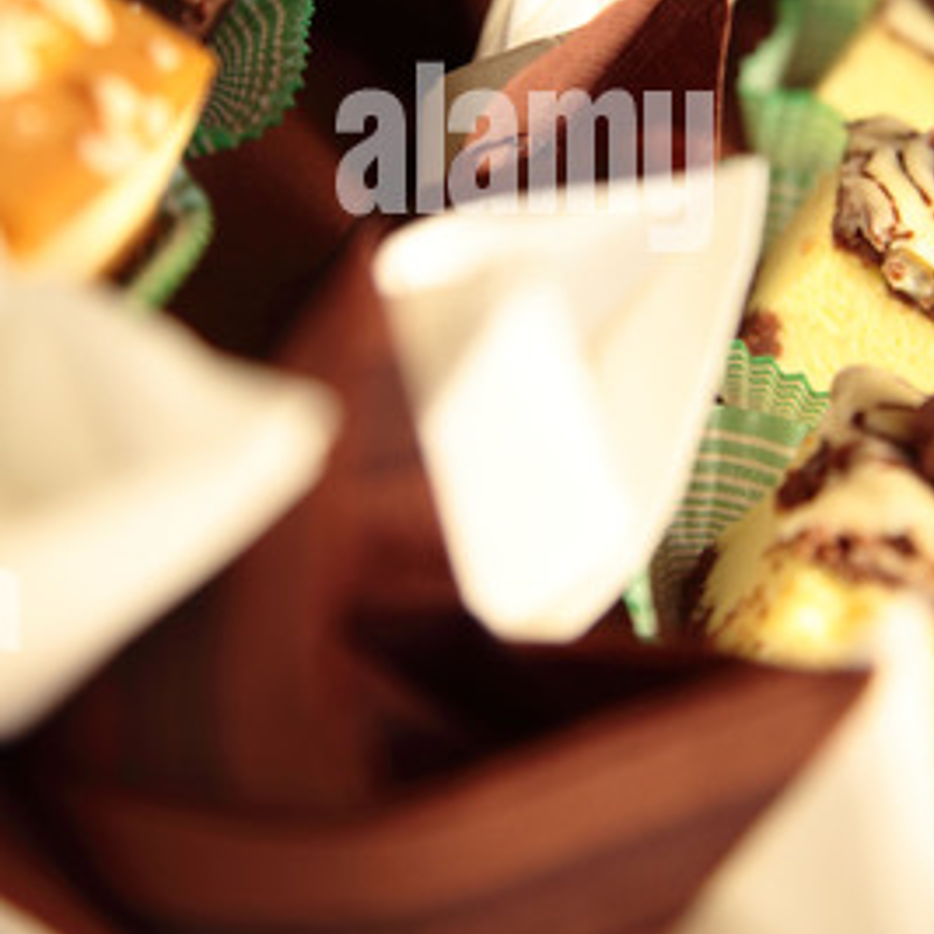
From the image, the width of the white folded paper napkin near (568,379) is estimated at 40 millimeters.
